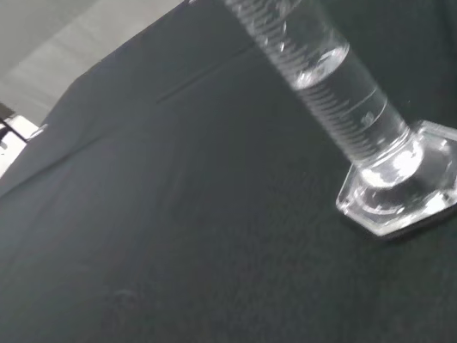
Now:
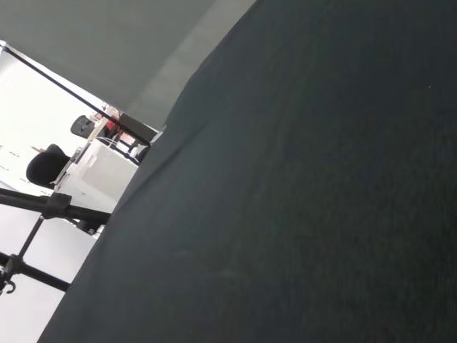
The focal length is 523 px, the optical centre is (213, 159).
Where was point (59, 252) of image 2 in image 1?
out of view
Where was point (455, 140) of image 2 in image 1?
[318, 224]
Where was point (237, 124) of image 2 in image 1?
[133, 150]
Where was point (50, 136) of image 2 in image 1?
out of view
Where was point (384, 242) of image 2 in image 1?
[262, 293]
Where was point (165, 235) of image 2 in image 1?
[51, 247]
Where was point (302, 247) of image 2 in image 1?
[196, 284]
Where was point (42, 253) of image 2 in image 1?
out of view
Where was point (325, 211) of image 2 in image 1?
[217, 257]
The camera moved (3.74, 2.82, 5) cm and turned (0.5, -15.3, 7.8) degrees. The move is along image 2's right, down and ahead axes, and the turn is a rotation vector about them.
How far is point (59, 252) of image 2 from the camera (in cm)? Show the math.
Match in image 1: out of view, so can't triangulate
Estimated depth ~ 302.9 cm
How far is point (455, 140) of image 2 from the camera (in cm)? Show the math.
Match in image 1: (318, 224)
Lens distortion: small
Corrected for the turn = (318, 224) rotated by (-0.5, 15.3, -7.8) degrees = (485, 209)
Disparity in y = 209 - 140 = 69 px
Pixels from centre = 209 - 159 = 50 px
Depth = (focal length * move down - pixels from centre * move ahead) / disparity = (523 * 2.82 - 50 * 5) / 69 = (1474.86 - 250) / 69 = 1224.86 / 69 = 17.8 cm
